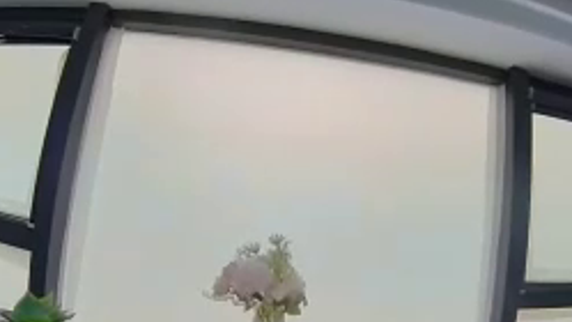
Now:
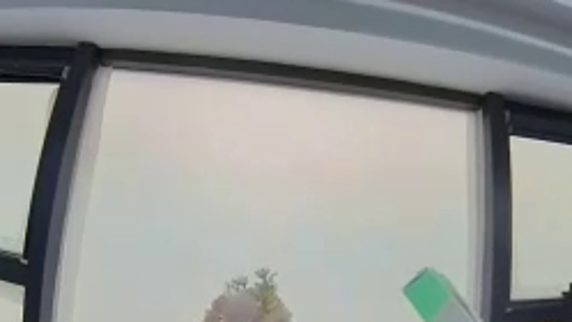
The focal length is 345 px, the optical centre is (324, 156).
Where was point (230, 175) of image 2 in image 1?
[244, 142]
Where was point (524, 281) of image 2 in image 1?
[540, 263]
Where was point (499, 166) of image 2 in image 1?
[520, 144]
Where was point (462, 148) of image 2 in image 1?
[483, 124]
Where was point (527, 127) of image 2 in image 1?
[550, 105]
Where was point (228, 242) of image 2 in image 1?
[240, 210]
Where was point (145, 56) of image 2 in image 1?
[160, 17]
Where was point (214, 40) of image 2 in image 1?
[231, 1]
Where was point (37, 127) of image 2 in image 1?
[47, 90]
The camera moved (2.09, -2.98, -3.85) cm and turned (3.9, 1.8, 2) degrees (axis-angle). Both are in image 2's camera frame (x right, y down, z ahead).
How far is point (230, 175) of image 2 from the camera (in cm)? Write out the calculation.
In image 1: (244, 142)
Lens distortion: small
Corrected for the turn = (244, 142) rotated by (-3.9, -1.8, -2) degrees = (232, 168)
Shift in y = 168 − 175 = -7 px, too small to triangulate
Estimated depth ≈ 126.5 cm
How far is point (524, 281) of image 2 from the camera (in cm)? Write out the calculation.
In image 1: (540, 263)
Lens distortion: too large to triangulate
Estimated depth ≈ 128.0 cm
